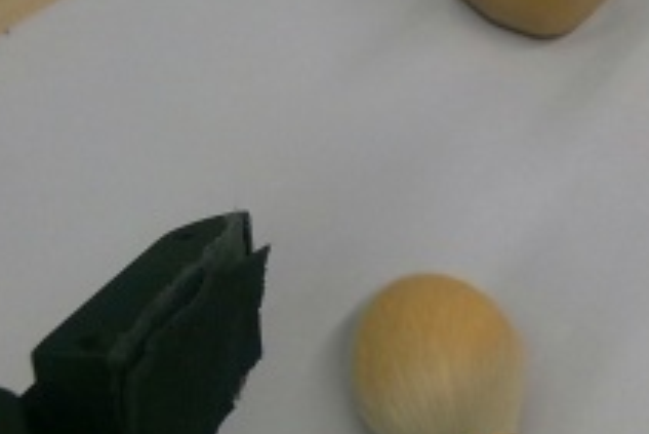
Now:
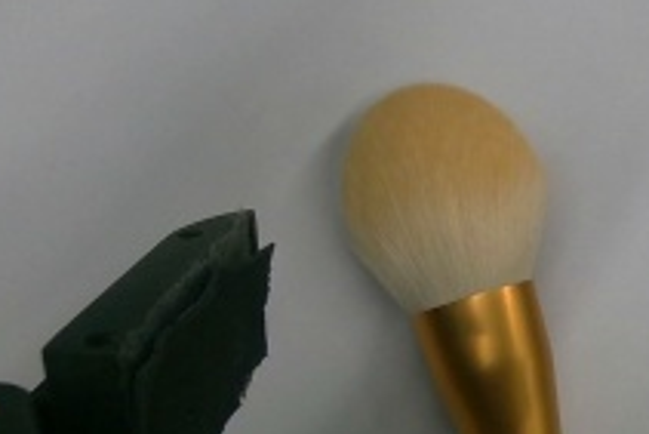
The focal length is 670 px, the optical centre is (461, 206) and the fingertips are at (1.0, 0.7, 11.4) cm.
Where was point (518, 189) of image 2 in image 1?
[499, 354]
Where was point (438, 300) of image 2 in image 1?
out of view
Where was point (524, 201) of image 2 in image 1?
[505, 365]
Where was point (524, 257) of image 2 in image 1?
[508, 414]
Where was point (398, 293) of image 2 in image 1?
out of view
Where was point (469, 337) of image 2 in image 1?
out of view
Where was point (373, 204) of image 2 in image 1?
[378, 372]
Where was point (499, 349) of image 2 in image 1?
out of view
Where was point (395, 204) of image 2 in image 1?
[397, 371]
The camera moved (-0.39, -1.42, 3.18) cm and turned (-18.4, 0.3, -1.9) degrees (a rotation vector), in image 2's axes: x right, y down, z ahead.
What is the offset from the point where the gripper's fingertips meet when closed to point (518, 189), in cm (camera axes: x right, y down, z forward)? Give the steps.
Match in image 1: (499, 354)
Lens distortion: small
With the camera's turn undone = (499, 354) rotated by (18.4, -0.3, 1.9) degrees = (493, 137)
Shift in y = 137 - 189 = -52 px
Pixels from centre = 137 - 206 = -69 px
Depth = (focal length · move down - pixels from centre · move ahead) / shift = (670 · (-1.42) - (-69) · 3.18) / (-52) = (-951.4 - (-219.42)) / (-52) = -731.98 / (-52) = 14.1 cm
Right of the camera = (x - centre x) · depth / focal length = (518 - 461) · 14.1 / 670 = 1.2 cm
Down from the camera = (y - centre y) · depth / focal length = (189 - 206) · 14.1 / 670 = -0.4 cm
Offset = (right, down, depth) - fingertips = (1.2, -0.4, 14.1) - (1.0, 0.7, 11.4) = (0.2, -1.1, 2.7) cm
Between the fingers? no
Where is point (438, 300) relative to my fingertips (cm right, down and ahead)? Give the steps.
Match in image 1: out of view, so can't triangulate
Depth ≈ 14.6 cm
Right of the camera = (x - centre x) · depth / focal length = (438 - 461) · 14.6 / 670 = -0.5 cm
Down from the camera = (y - centre y) · depth / focal length = (300 - 206) · 14.6 / 670 = 2.0 cm
Offset = (right, down, depth) - fingertips = (-0.5, 2.0, 14.6) - (1.0, 0.7, 11.4) = (-1.5, 1.3, 3.2) cm
Between the fingers? no
